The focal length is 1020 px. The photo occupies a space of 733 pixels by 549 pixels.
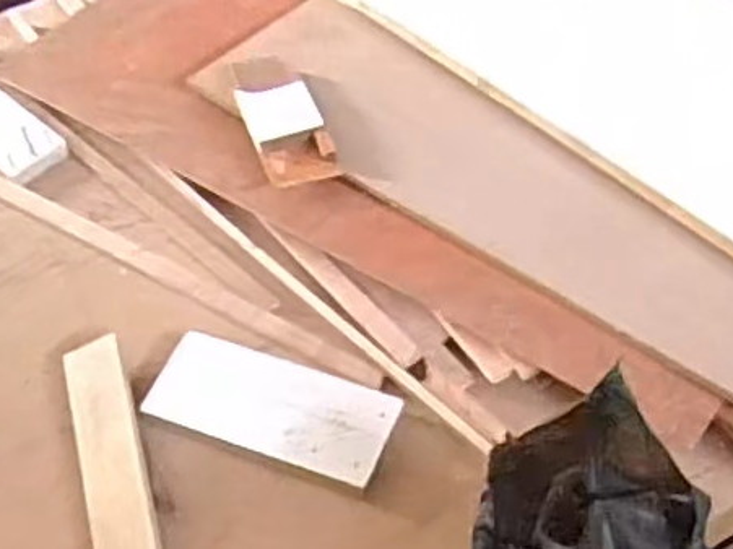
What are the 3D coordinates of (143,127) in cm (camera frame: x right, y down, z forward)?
(-22.6, -14.9, 104.2)

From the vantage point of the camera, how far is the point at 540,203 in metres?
0.943

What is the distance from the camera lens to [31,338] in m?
0.937

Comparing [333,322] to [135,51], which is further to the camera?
[135,51]

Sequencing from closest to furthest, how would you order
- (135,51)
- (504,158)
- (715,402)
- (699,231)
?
(715,402) → (699,231) → (504,158) → (135,51)

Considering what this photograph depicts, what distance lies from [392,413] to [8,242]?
0.433 meters

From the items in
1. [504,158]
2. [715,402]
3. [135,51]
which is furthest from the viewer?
[135,51]

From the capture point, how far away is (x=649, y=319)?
2.913 feet

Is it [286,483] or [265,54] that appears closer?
[286,483]

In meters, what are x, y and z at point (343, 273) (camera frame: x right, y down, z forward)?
(-0.020, -0.001, 0.907)

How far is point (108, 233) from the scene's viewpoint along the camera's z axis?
3.256ft

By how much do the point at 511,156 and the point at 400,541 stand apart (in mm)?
380

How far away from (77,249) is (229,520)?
33.8cm

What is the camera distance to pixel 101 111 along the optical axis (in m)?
1.068

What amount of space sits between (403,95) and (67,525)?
1.628 feet

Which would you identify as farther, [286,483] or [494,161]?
[494,161]

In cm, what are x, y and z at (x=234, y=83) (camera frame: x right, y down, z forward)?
(-13.3, -19.3, 103.3)

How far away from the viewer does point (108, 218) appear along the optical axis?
1.003 m

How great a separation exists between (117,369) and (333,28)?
42.4 centimetres

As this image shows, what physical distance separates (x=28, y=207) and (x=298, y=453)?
40.9 cm

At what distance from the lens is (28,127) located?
3.515ft

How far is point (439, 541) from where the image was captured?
2.502ft

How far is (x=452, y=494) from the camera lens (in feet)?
2.563
